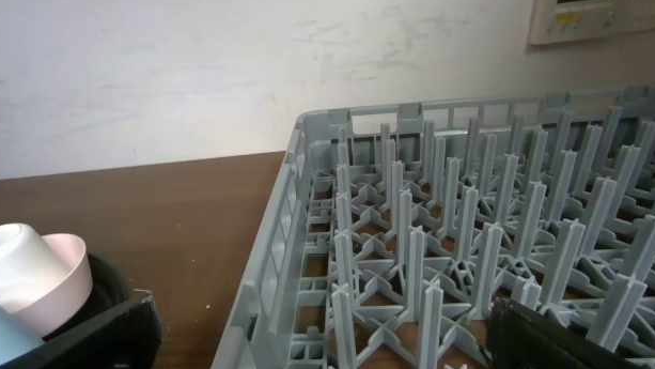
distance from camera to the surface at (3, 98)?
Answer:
Close to 22.8 inches.
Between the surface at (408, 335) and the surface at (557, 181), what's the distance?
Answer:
Around 8.5 inches.
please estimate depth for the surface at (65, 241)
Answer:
Its depth is about 13.4 inches.
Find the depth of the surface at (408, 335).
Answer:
10.5 inches from the camera.
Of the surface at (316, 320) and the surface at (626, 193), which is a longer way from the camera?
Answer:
My answer is the surface at (626, 193).
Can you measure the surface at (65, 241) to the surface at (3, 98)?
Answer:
The distance is about 16.8 inches.
